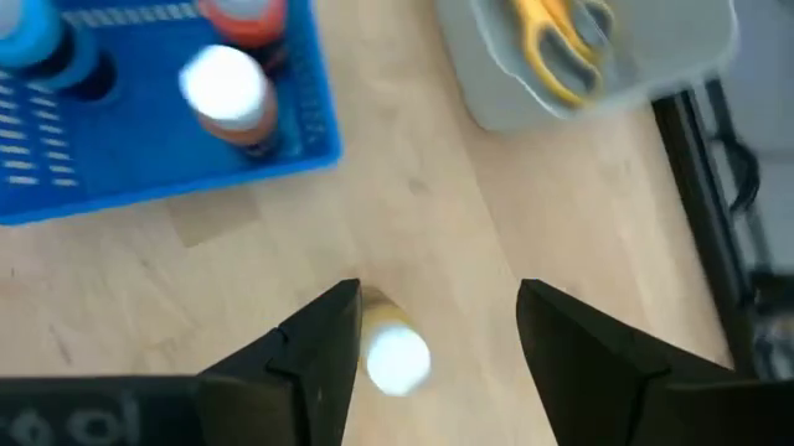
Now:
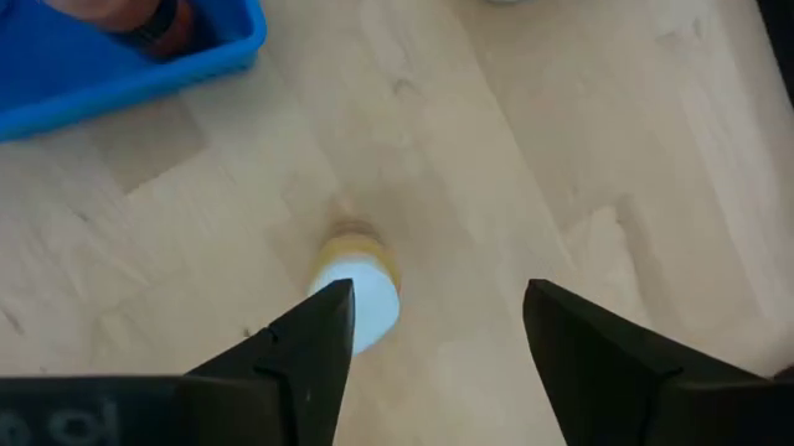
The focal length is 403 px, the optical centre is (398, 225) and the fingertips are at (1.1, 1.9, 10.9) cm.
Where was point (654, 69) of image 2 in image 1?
[597, 194]
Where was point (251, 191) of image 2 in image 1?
[288, 259]
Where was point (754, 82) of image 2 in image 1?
[665, 209]
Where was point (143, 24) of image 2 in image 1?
[257, 143]
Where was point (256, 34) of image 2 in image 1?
[330, 155]
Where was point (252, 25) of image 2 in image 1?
[329, 149]
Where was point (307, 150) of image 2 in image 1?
[337, 230]
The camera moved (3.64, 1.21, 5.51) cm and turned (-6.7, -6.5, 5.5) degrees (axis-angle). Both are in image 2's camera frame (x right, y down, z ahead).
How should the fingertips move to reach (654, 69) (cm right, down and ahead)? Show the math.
Same point in image 1: (597, 194)
Lens distortion: small
Corrected for the turn = (597, 194) rotated by (6.7, 6.5, -5.5) degrees = (655, 119)
Disparity in y = 119 - 69 = 50 px
Pixels from centre = 119 - 225 = -106 px
Depth = (focal length * move down - pixels from centre * move ahead) / disparity = (403 * 1.21 - (-106) * 5.51) / 50 = (487.63 - (-584.06)) / 50 = 1071.69 / 50 = 21.4 cm
Right of the camera: about 13.8 cm
Down from the camera: about -8.4 cm
From the fingertips = (right, down, depth) - fingertips = (13.8, -8.4, 21.4) - (1.1, 1.9, 10.9) = (12.7, -10.3, 10.5) cm
Between the fingers? no
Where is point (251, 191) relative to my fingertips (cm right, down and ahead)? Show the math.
Same point in image 1: (288, 259)
Lens distortion: small
Corrected for the turn = (288, 259) rotated by (6.7, 6.5, -5.5) degrees = (338, 220)
Disparity in x = 338 - 251 = 87 px
Pixels from centre = 338 - 398 = -60 px
Depth = (focal length * move right - pixels from centre * move ahead) / disparity = (403 * 3.64 - (-60) * 5.51) / 87 = (1466.92 - (-330.6)) / 87 = 1797.52 / 87 = 20.7 cm
Right of the camera = (x - centre x) * depth / focal length = (251 - 398) * 20.7 / 403 = -7.6 cm
Down from the camera = (y - centre y) * depth / focal length = (191 - 225) * 20.7 / 403 = -1.7 cm
From the fingertips = (right, down, depth) - fingertips = (-7.6, -1.7, 20.7) - (1.1, 1.9, 10.9) = (-8.7, -3.6, 9.8) cm
Between the fingers? no
